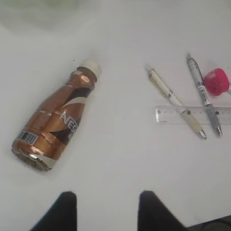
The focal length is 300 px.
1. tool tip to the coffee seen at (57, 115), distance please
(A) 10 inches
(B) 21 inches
(A)
